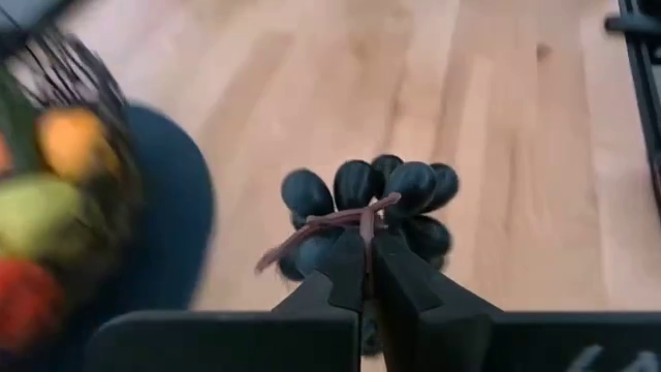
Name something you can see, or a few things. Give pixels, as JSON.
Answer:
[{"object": "dark grapes", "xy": [373, 211]}]

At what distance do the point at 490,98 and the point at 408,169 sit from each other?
261mm

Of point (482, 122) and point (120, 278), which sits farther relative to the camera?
point (482, 122)

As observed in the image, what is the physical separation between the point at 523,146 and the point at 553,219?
0.075m

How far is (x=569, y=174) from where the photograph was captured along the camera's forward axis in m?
0.295

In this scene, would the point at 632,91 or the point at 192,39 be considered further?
the point at 192,39

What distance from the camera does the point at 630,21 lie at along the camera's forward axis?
38.5 centimetres

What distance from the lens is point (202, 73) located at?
374 millimetres

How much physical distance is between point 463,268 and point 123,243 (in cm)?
27.4

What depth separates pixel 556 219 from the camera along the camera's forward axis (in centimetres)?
27.5

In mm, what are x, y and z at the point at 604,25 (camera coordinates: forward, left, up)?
(388, -318, 192)

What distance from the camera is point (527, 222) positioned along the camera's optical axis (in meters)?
0.274

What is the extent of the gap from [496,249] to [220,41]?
1.224 ft

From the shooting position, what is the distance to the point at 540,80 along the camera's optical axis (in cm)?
35.2

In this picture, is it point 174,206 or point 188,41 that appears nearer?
point 174,206

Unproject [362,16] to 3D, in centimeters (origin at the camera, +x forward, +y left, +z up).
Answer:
(41.4, -3.6, 21.5)

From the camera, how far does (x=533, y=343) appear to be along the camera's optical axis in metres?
0.035

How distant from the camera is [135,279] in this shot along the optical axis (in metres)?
0.259
